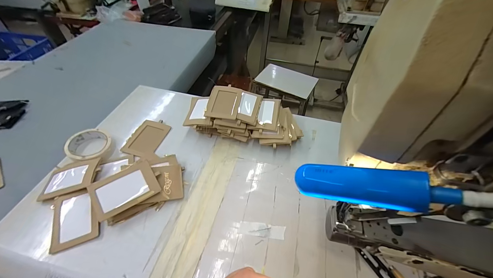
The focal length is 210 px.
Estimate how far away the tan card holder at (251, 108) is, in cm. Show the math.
Edge pixels: (253, 93), (244, 122)
Physical span ≈ 7.6 cm
Span in pixels = √((253 − 244)² + (122 − 93)²) = 30 px
Depth = focal length × physical span / span in pixels = 210 × 7.6 / 30 = 53.2 cm
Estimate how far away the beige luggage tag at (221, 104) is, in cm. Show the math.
Edge pixels: (229, 85), (221, 118)
Physical span ≈ 8.3 cm
Span in pixels = √((229 − 221)² + (118 − 85)²) = 34 px
Depth = focal length × physical span / span in pixels = 210 × 8.3 / 34 = 51.3 cm
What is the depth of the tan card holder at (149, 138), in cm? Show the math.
Edge pixels: (161, 120), (133, 155)
Physical span ≈ 11.2 cm
Span in pixels = √((161 − 133)² + (155 − 120)²) = 45 px
Depth = focal length × physical span / span in pixels = 210 × 11.2 / 45 = 52.3 cm
